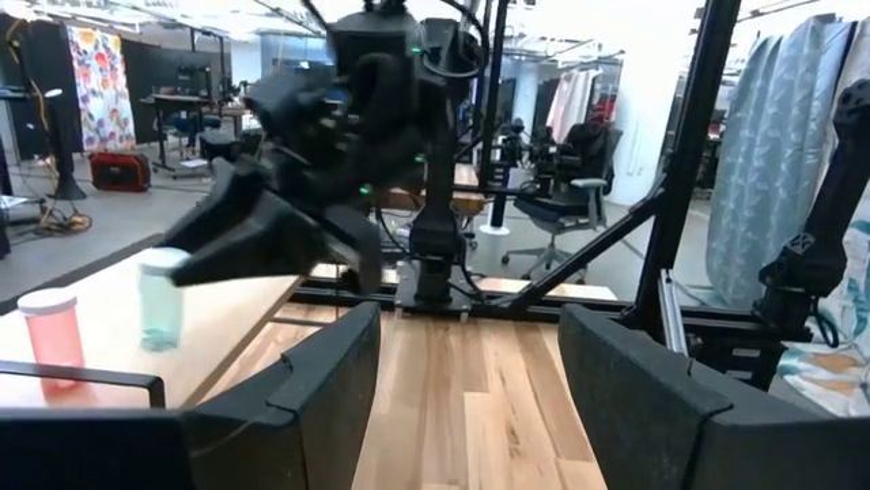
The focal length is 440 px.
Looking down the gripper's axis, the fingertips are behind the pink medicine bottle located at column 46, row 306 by 130 mm.
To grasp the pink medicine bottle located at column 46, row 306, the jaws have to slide left.
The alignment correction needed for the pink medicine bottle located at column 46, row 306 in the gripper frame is 239 mm to the left and 64 mm down.
